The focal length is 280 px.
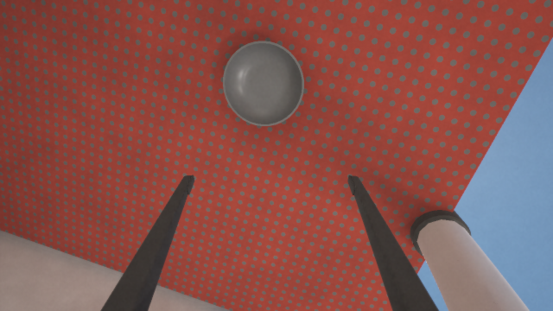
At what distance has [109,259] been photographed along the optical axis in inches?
24.82

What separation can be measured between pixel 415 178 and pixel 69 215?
2.298ft

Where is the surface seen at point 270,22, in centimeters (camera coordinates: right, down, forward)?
(-1.0, -20.0, 42.1)

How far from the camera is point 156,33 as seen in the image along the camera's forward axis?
0.453 m

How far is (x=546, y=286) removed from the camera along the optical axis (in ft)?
3.787

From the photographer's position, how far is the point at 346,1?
396mm

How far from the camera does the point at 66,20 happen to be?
470mm

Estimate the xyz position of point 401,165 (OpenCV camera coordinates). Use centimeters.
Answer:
(20.4, 1.6, 45.8)

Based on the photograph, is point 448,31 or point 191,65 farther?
point 191,65

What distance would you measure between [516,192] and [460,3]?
3.299ft

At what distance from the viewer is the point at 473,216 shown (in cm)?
111.0

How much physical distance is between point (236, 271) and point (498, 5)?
0.618 m

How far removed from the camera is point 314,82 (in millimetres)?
438

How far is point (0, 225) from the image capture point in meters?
0.652

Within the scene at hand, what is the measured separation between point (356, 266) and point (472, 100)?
34.4 centimetres

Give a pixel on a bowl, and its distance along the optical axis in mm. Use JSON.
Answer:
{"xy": [263, 83], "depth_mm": 447}

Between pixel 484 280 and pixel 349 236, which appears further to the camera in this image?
pixel 349 236

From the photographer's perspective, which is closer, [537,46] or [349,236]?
[537,46]
